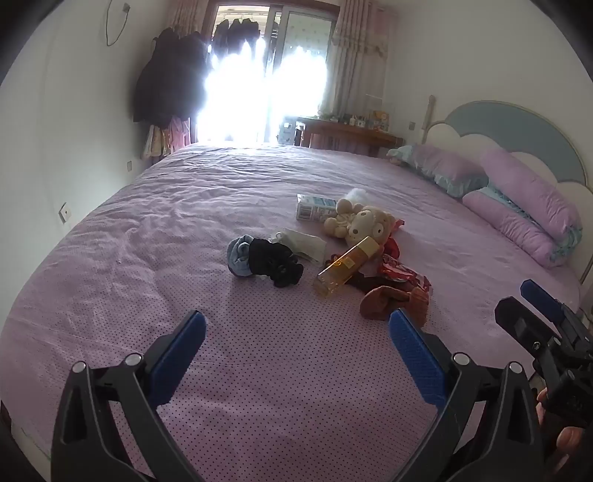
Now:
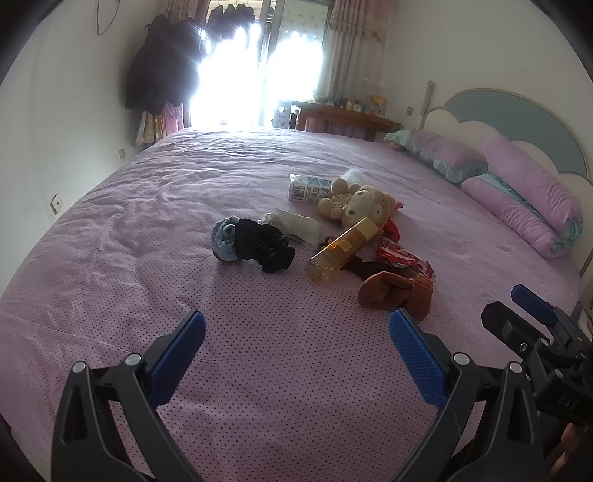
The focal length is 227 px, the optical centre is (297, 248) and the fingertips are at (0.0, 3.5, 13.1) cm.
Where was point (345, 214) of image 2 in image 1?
[349, 233]
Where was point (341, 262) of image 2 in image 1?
[345, 277]
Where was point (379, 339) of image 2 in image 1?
[379, 346]
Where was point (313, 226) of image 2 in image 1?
[319, 244]
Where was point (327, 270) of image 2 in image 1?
[333, 285]
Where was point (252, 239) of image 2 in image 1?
[263, 256]
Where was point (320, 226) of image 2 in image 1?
[326, 244]
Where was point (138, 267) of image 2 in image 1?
[157, 281]
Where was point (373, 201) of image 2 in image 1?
[374, 220]
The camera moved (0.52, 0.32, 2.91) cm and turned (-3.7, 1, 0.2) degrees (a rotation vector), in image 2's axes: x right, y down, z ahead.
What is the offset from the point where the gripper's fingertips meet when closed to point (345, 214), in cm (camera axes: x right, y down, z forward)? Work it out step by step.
Same point in image 1: (349, 233)
Lens distortion: small
Corrected for the turn = (349, 233) rotated by (3.7, -1, -0.2) degrees = (345, 218)
Shift in y = 218 − 214 = 4 px, too small to triangulate
Depth by eye ≈ 35.9 cm
Right of the camera ≈ 7.7 cm
Down from the camera ≈ -5.5 cm
Offset = (right, down, depth) − fingertips = (7.7, -5.5, 35.9) − (0.0, 3.5, 13.1) = (7.7, -9.0, 22.8) cm
Between the fingers? no
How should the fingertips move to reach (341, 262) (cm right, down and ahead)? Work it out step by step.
Same point in image 1: (345, 277)
Lens distortion: small
Corrected for the turn = (345, 277) rotated by (3.7, -1, -0.2) degrees = (341, 262)
Shift in x = 341 − 341 = 0 px, too small to triangulate
Depth by eye ≈ 26.7 cm
Right of the camera = (x − centre x) × depth ÷ focal length = (341 − 297) × 26.7 ÷ 227 = 5.2 cm
Down from the camera = (y − centre y) × depth ÷ focal length = (262 − 248) × 26.7 ÷ 227 = 1.6 cm
Offset = (right, down, depth) − fingertips = (5.2, 1.6, 26.7) − (0.0, 3.5, 13.1) = (5.2, -1.9, 13.6) cm
Between the fingers? no
